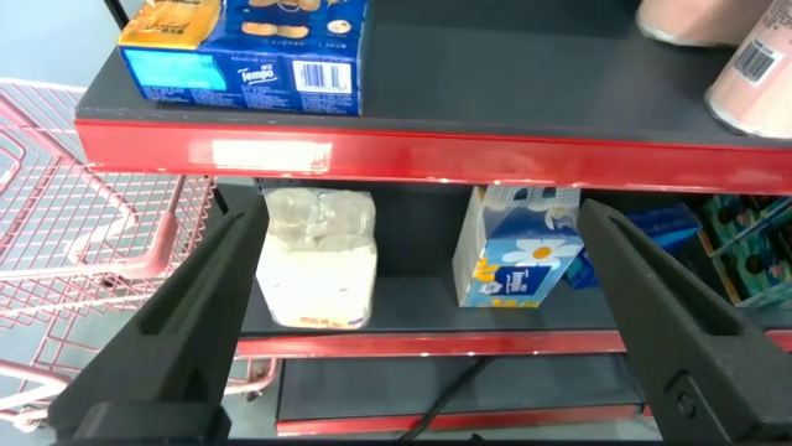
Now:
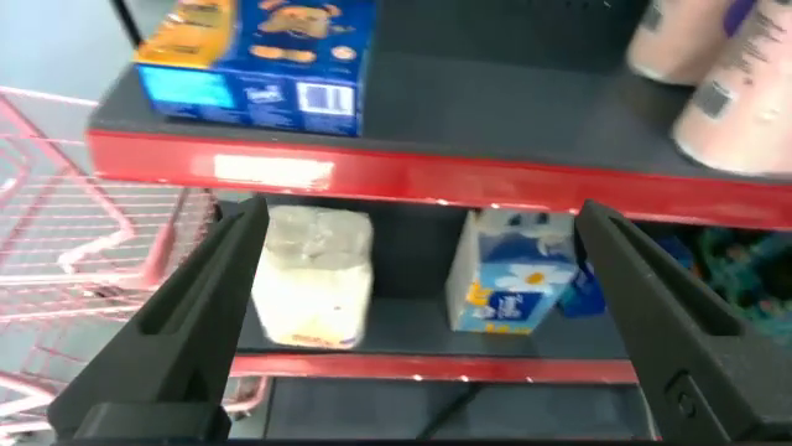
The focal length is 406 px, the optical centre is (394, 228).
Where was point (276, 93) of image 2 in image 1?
[270, 73]
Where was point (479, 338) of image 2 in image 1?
[487, 313]
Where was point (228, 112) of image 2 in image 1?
[221, 95]
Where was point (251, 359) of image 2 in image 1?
[260, 343]
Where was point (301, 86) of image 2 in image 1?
[296, 64]
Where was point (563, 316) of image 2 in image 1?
[570, 288]
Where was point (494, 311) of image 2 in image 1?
[501, 286]
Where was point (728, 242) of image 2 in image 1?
[738, 208]
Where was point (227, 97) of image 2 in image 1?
[219, 79]
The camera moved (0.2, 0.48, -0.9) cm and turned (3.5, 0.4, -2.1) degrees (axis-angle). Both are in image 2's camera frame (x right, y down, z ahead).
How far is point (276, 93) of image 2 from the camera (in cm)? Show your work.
Same point in image 1: (270, 73)
Lens distortion: small
Corrected for the turn = (270, 73) rotated by (-3.5, -0.4, 2.1) degrees = (275, 96)
Parallax in y = 96 − 93 = 3 px, too small to triangulate
Estimated depth ≈ 29.9 cm
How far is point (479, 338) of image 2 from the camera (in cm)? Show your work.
Same point in image 1: (487, 313)
Lens distortion: small
Corrected for the turn = (487, 313) rotated by (-3.5, -0.4, 2.1) degrees = (482, 342)
Parallax in y = 342 − 338 = 4 px, too small to triangulate
Estimated depth ≈ 70.2 cm
